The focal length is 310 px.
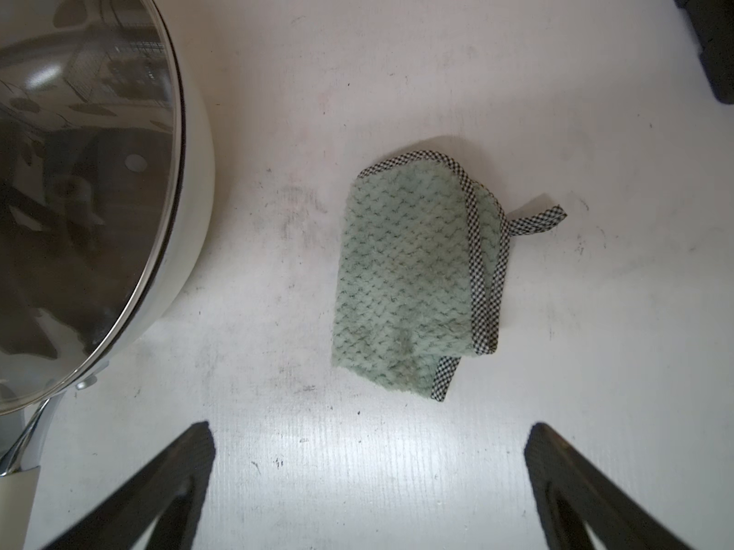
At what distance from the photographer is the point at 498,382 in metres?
0.216

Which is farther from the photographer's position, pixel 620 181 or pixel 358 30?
pixel 358 30

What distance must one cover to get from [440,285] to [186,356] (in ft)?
0.735

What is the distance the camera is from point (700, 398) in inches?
7.59

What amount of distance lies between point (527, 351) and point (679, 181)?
5.53 inches

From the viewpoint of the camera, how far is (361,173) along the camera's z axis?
0.764 ft

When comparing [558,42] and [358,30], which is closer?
[558,42]

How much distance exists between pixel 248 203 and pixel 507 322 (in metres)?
0.222

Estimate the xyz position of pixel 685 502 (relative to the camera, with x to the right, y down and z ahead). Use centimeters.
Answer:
(19.8, 13.2, 19.3)

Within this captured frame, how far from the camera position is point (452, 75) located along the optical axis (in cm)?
23.0

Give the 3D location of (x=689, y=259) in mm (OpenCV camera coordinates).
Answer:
(206, -9, 196)

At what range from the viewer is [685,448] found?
194mm

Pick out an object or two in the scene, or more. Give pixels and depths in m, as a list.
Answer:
- cloth [402, 272]: 0.210 m

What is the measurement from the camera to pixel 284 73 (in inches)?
10.18

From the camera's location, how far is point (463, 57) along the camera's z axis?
0.752ft

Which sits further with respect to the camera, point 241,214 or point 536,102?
point 241,214

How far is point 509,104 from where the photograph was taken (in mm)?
221

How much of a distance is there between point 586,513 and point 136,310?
0.220m
